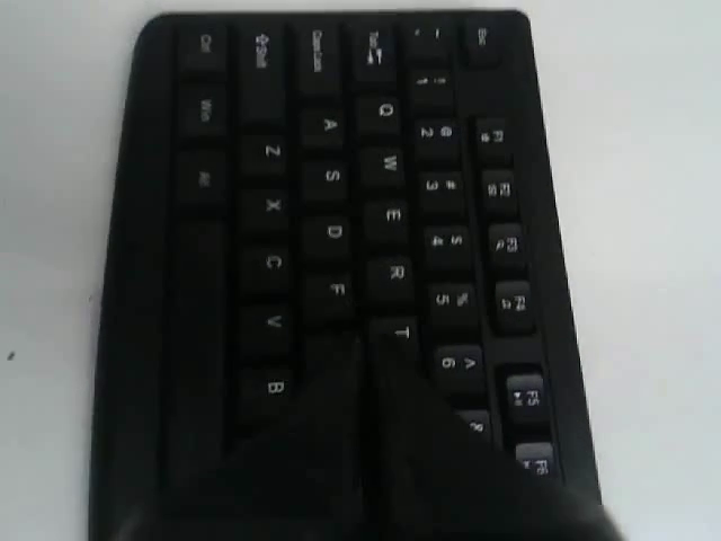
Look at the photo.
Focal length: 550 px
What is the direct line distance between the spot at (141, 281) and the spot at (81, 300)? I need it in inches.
1.1 in.
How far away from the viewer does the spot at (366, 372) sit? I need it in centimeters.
9.8 cm.
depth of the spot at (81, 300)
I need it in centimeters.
18.1 cm.
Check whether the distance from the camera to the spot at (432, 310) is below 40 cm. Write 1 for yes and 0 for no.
1
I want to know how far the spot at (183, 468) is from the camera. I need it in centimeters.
15.4 cm.
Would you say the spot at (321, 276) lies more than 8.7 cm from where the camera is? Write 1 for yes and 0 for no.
1
